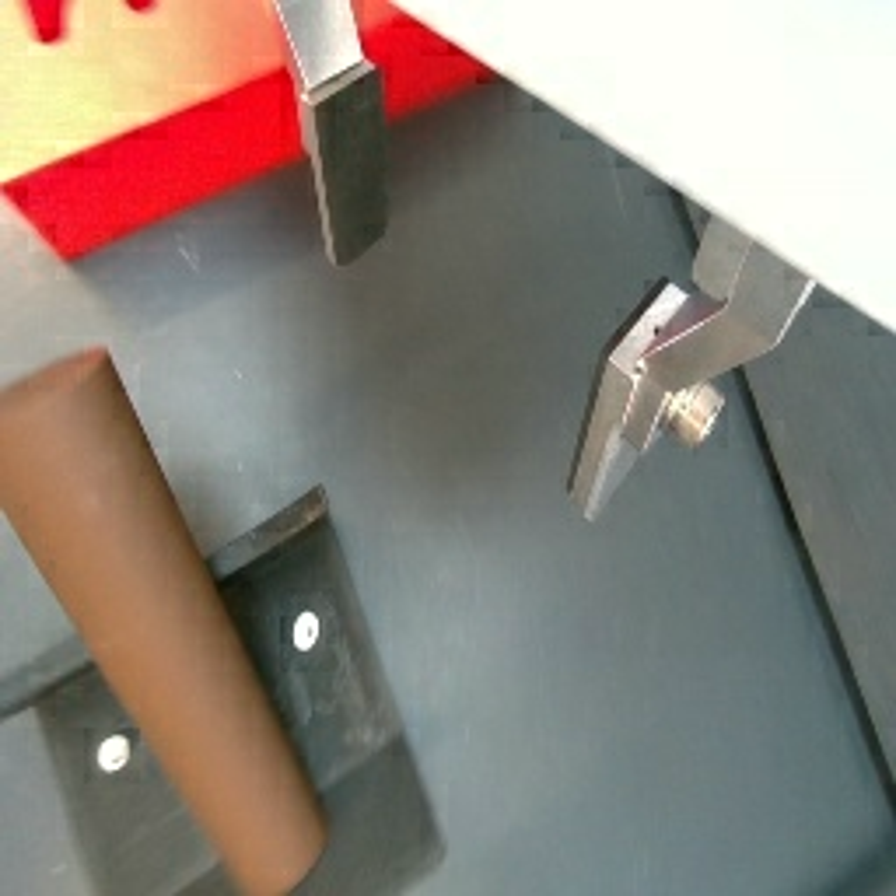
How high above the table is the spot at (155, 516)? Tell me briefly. It's 92 millimeters up.
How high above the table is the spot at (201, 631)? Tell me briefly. Its height is 76 millimeters.
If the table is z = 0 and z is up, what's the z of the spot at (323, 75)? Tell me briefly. Its height is 121 millimeters.
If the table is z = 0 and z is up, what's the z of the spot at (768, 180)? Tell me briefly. Its height is 187 millimeters.
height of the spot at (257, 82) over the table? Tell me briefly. Its height is 47 millimeters.
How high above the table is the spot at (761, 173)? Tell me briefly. Its height is 186 millimeters.
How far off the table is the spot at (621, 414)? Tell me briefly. Its height is 146 millimeters.
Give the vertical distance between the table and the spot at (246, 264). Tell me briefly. It's 0 millimeters up.
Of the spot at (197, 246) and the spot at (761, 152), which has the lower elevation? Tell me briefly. It's the spot at (197, 246).
